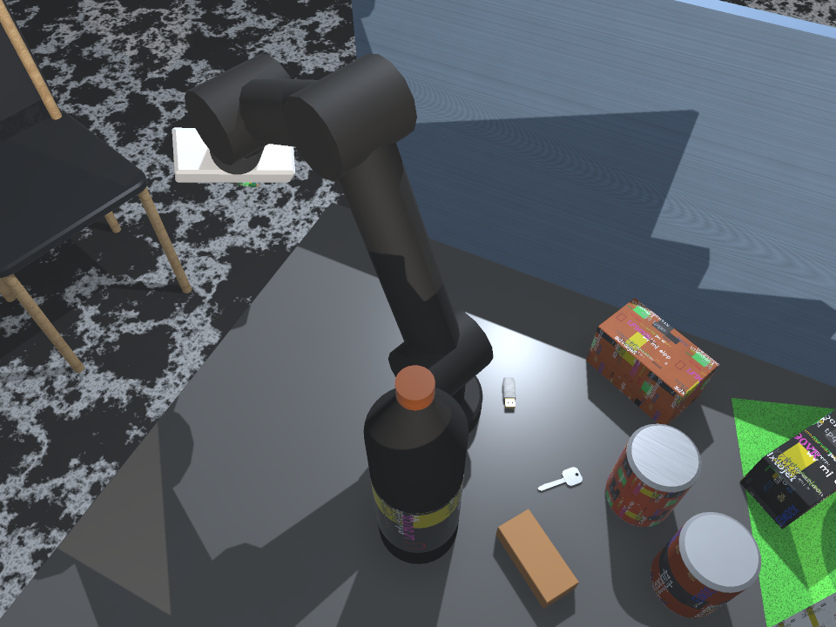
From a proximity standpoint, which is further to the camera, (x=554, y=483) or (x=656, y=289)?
(x=656, y=289)

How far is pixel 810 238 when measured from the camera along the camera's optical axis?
0.869 meters

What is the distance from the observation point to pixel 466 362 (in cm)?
73.3

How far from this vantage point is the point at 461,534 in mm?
761

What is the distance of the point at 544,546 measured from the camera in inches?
28.59

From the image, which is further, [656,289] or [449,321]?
[656,289]

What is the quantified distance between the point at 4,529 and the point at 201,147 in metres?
1.383

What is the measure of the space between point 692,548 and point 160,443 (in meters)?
0.596

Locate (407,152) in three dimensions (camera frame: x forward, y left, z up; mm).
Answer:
(1086, 16, 252)

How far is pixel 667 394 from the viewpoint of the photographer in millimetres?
789

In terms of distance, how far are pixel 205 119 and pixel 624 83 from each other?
48.7 cm

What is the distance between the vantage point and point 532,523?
2.429 ft

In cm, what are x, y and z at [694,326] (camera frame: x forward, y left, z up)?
(108.1, -43.2, -2.0)

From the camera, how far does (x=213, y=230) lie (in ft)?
7.497

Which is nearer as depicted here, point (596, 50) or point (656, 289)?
point (596, 50)

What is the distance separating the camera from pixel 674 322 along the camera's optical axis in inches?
43.14

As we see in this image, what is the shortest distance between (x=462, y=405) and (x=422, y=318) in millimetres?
166
